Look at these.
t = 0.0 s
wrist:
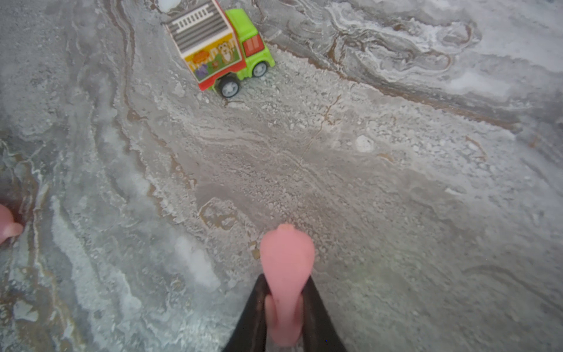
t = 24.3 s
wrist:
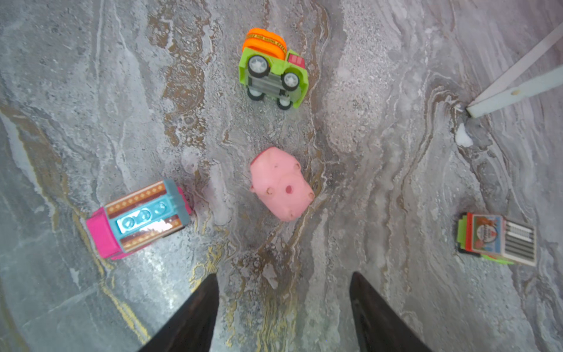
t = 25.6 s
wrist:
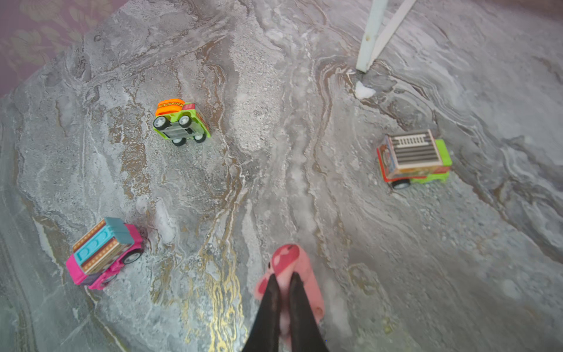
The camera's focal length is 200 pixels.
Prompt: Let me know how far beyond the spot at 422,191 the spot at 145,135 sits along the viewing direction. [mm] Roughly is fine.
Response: Roughly 53 mm

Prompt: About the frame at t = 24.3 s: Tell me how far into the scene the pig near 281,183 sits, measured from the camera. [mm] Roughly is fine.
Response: Roughly 116 mm

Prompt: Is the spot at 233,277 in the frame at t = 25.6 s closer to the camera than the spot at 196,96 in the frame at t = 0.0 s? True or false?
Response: False

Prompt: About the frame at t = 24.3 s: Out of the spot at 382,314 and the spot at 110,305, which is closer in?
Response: The spot at 382,314

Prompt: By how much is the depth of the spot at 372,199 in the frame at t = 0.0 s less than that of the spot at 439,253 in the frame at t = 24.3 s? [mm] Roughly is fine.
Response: 51 mm

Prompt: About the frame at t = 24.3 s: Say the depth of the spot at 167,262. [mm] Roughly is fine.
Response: Roughly 124 mm

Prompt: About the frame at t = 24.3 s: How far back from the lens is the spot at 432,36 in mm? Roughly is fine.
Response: Roughly 193 mm

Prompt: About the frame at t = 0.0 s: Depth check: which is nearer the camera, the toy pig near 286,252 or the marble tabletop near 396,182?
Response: The toy pig

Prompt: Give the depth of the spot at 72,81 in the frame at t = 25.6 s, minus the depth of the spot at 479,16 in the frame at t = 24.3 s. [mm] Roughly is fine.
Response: 46 mm

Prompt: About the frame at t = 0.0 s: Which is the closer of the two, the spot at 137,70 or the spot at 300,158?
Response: The spot at 300,158

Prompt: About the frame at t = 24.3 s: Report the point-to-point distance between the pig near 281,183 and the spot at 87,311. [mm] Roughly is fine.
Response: Roughly 132 mm

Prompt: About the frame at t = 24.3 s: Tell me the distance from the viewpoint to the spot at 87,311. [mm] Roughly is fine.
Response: Roughly 113 mm

